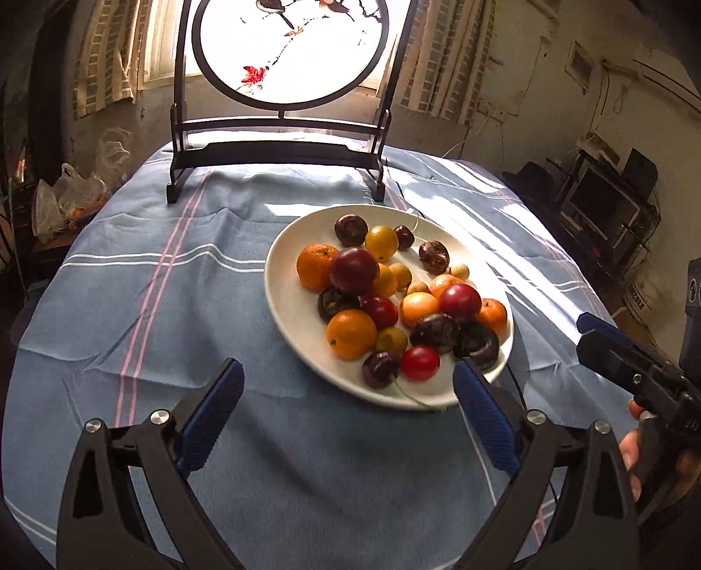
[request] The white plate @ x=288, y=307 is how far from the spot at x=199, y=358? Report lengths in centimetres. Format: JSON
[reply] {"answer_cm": 8.8}
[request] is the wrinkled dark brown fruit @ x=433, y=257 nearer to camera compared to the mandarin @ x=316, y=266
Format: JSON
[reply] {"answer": false}
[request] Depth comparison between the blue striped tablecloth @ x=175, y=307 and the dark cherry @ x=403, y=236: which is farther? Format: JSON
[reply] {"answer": "dark cherry"}
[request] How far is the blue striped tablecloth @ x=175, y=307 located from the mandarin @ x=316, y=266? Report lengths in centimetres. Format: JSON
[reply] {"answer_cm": 14.0}
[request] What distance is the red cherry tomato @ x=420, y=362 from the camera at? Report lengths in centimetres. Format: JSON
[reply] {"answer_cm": 19.7}
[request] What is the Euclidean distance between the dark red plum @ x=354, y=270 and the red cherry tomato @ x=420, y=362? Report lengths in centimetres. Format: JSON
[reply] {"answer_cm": 8.9}
